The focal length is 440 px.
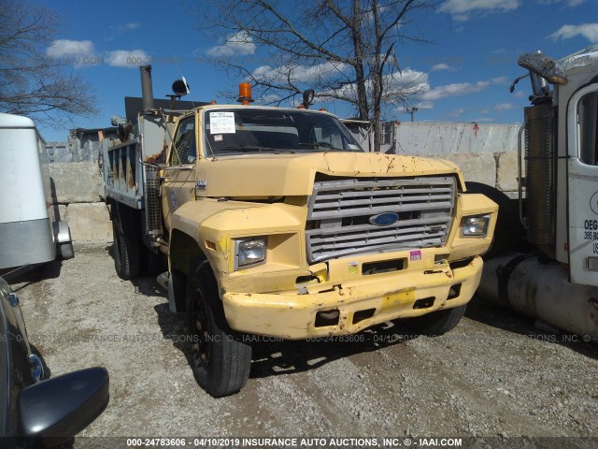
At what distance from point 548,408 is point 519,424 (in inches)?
14.1

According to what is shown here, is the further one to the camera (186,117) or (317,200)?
(186,117)

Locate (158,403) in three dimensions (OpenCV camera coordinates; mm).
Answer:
(-1051, 1338, 3279)

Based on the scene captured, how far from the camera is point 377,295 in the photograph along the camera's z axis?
9.59 ft

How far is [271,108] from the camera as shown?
444 centimetres

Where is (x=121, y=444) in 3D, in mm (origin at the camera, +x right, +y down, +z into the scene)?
(-1143, 1421, 2832)

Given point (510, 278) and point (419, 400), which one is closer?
point (419, 400)

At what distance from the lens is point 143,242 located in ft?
21.1

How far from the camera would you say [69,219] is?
9719mm

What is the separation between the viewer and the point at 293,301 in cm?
272

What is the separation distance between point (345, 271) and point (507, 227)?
9.61 ft

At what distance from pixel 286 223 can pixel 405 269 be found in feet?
3.41

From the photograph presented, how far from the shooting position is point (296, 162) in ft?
9.57

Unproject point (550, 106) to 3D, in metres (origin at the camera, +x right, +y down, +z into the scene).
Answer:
(2.43, -1.14, 4.24)

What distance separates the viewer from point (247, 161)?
3.35m

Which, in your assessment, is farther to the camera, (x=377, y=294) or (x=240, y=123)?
(x=240, y=123)

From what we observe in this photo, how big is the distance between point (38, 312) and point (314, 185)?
4.38 metres

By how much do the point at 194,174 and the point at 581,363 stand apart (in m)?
3.74

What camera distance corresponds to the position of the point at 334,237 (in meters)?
2.97

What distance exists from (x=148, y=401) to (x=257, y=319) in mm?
1310

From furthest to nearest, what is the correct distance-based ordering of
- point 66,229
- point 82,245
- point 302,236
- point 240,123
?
point 82,245 > point 66,229 > point 240,123 > point 302,236

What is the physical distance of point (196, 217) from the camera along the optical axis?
123 inches

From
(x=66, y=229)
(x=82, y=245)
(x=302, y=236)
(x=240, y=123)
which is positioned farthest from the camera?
(x=82, y=245)
